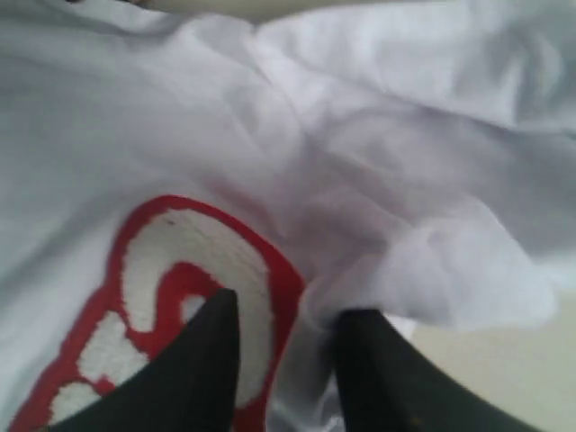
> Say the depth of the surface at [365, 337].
9.1 cm.
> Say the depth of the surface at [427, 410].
6.6 cm.
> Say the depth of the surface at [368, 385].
8.7 cm.
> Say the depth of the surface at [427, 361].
8.3 cm.
